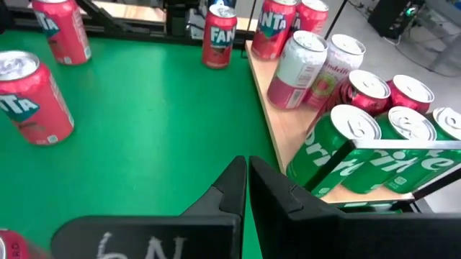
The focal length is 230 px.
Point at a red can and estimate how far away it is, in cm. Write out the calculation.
Pixel: (221, 18)
Opposite edges: (204, 34), (233, 39)
Span in pixels = √((233 - 204)² + (39 - 34)²) = 29 px
Actual span ≈ 6.0 cm
Distance from the camera = focal length · actual span / span in pixels = 230 · 6.0 / 29 = 47.6 cm
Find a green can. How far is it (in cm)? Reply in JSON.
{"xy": [346, 124], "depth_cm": 23.6}
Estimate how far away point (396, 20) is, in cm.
278.9
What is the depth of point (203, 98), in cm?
46.3
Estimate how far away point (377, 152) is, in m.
0.265
